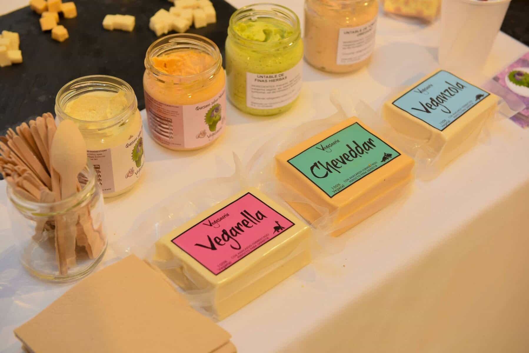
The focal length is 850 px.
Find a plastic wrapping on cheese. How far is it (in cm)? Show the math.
Pixel: (221, 242)
Opposite edges: (115, 242), (310, 245)
Size in the image = sqrt((310 - 115)^2 + (245 - 242)^2) = 195 px
Actual size: about 16.1 cm
Distance = focal length * actual size / size in the image = 850 * 16.1 / 195 = 70.2 cm
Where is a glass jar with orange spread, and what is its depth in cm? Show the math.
Pixel: (184, 91)
Opposite edges: (181, 34), (189, 149)
Size in the image = sqrt((189 - 181)^2 + (149 - 34)^2) = 115 px
Actual size: about 10.7 cm
Distance = focal length * actual size / size in the image = 850 * 10.7 / 115 = 79.1 cm
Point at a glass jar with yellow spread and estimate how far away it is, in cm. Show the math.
Pixel: (106, 128)
Opposite edges: (84, 76), (130, 188)
Size in the image = sqrt((130 - 84)^2 + (188 - 76)^2) = 121 px
Actual size: about 10.6 cm
Distance = focal length * actual size / size in the image = 850 * 10.6 / 121 = 74.5 cm
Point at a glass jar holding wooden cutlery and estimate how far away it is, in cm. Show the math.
Pixel: (57, 226)
Opposite edges: (26, 173), (85, 274)
Size in the image = sqrt((85 - 26)^2 + (274 - 173)^2) = 117 px
Actual size: about 9.4 cm
Distance = focal length * actual size / size in the image = 850 * 9.4 / 117 = 68.3 cm
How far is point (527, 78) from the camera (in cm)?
91.1
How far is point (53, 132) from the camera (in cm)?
66.3
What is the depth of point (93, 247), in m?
0.704
